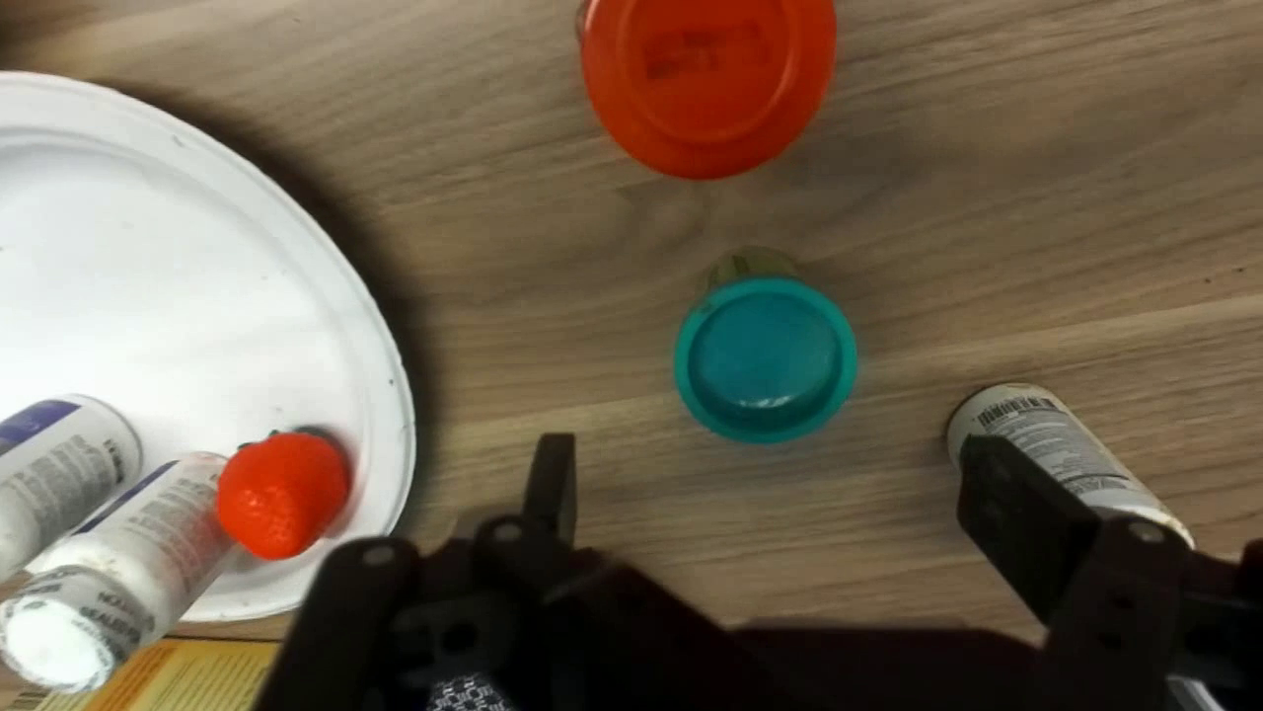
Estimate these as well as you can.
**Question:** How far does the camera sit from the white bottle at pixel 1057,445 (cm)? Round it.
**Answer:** 22 cm.

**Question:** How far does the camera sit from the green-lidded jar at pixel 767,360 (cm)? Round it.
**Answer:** 21 cm.

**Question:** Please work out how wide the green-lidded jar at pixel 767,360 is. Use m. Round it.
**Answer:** 0.05 m.

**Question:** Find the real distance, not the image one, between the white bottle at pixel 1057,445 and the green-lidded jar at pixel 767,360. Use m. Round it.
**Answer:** 0.09 m.

